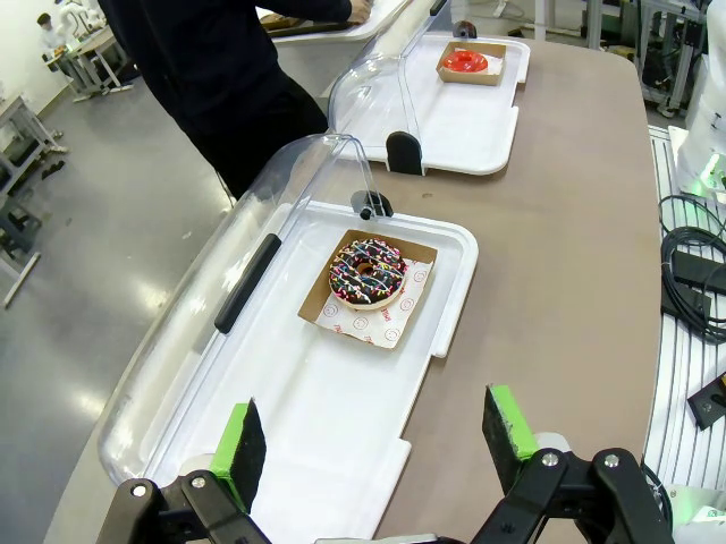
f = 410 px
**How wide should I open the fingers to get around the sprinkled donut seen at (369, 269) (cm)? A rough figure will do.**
about 9 centimetres

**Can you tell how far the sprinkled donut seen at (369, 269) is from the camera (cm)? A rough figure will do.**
about 50 centimetres

